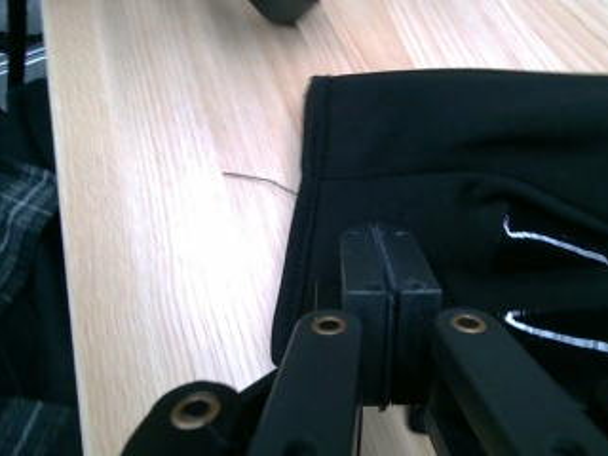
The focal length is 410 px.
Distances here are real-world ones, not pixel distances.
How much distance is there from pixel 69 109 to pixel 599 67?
7.36 inches

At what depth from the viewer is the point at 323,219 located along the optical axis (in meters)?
0.105

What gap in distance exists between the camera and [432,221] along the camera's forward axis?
99 mm

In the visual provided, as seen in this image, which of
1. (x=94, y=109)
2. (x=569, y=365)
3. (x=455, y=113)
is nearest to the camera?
(x=569, y=365)

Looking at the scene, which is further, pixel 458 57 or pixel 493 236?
pixel 458 57

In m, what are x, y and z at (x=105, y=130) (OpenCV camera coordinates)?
(-0.071, -0.035, 0.154)

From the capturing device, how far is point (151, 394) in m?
0.115

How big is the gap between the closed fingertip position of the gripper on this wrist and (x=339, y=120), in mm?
39

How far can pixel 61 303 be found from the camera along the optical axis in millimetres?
218

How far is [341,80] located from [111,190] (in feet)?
0.275

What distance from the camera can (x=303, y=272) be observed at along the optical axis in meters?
0.102

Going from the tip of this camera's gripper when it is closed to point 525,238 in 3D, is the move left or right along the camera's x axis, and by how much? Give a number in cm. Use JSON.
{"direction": "right", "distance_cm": 3.3}

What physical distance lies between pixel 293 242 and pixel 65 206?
8.4 cm

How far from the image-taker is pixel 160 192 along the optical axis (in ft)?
0.456

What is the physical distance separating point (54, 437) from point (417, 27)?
222mm

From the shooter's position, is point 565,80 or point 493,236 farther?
point 565,80

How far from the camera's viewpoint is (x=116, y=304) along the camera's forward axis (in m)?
0.126

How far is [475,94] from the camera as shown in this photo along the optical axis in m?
0.113

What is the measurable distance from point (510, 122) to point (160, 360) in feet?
0.373

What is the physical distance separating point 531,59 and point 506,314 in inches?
3.66

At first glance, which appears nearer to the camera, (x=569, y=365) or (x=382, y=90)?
(x=569, y=365)

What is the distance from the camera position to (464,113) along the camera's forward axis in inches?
4.34

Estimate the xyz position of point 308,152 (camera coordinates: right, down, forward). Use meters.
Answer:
(0.002, -0.021, 0.117)

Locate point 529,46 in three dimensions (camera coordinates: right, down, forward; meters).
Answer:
(0.077, -0.062, 0.134)

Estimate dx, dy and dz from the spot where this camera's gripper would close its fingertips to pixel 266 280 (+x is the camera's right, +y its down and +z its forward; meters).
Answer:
(-0.029, 0.008, 0.008)

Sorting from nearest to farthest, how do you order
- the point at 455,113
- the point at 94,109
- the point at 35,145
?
the point at 455,113
the point at 94,109
the point at 35,145

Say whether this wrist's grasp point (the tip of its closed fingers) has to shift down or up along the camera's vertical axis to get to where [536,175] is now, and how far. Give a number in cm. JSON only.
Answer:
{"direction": "up", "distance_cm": 1.9}
